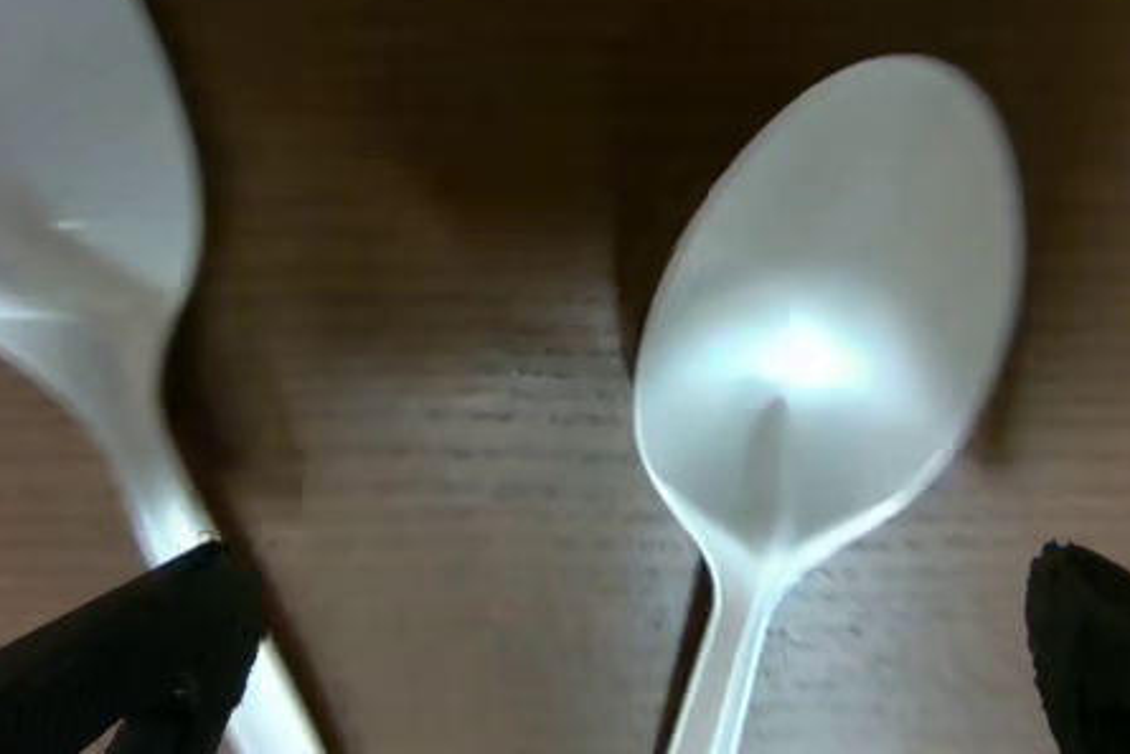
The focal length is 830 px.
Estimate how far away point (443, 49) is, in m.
0.084
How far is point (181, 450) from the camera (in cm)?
10.4
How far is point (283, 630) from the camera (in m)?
0.117
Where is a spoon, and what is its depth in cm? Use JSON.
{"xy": [831, 323], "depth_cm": 8.8}
